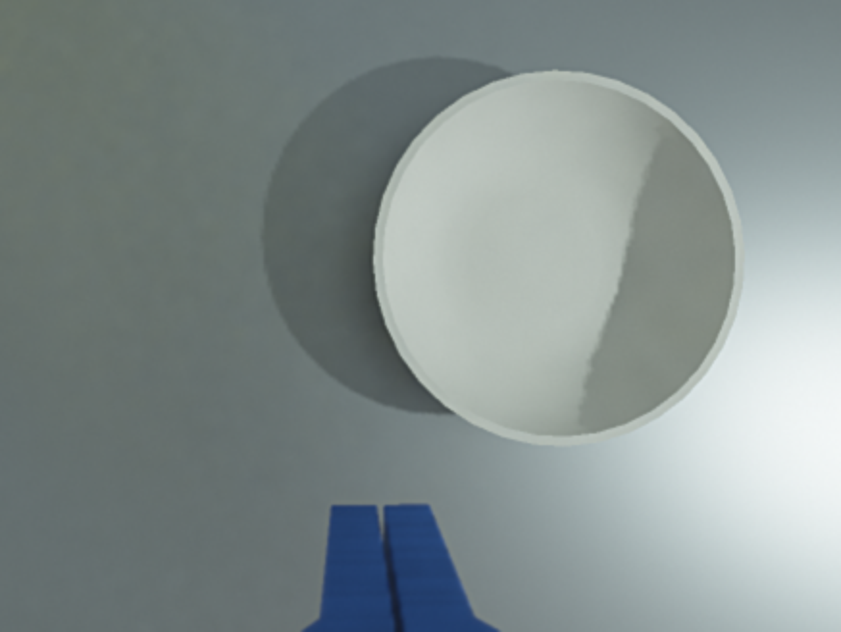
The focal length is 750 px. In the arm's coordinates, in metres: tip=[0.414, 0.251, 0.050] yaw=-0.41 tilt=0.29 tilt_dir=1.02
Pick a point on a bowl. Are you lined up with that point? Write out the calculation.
Bowl: at (559, 259)
Where the gripper would land: (329, 419)
Error right in the image ≈ 0.081 m
Error up in the image ≈ 0.056 m
Image right, in the arm's axes = (cos(yaw), sin(yaw)) = (cos(-0.41), sin(-0.41)) = (0.917, -0.399)
Image up, in the arm's axes = (-sin(yaw), cos(yaw)) = (0.399, 0.917)
Move = error right × image right + error up × image up = 0.081 × (0.917, -0.399) + 0.056 × (0.399, 0.917) = (0.097, 0.019) m
Goal = tip + move = (0.414, 0.251) + (0.097, 0.019) = (0.511, 0.270) m
Length of the move = √(0.097² + 0.019²) = 0.099 m
Lined up (within 0.02 m)? 0.099 ≥ 0.02, so no
